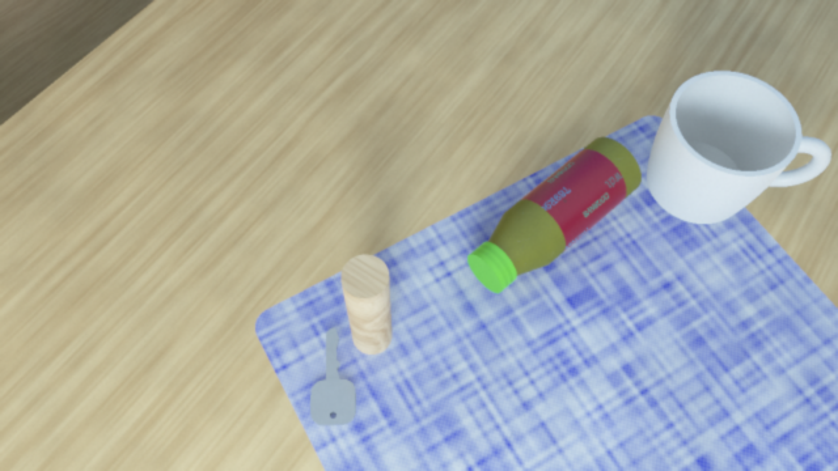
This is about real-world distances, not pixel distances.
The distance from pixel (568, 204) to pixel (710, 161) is 132 millimetres.
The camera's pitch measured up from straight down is 28 degrees.
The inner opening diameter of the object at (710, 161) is 72 millimetres.
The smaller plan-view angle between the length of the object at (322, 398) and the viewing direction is 5 degrees.
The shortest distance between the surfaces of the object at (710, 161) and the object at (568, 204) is 12 millimetres.
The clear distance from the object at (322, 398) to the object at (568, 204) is 91 millimetres.
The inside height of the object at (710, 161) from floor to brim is 64 millimetres.
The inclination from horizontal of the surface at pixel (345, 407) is 0 degrees.
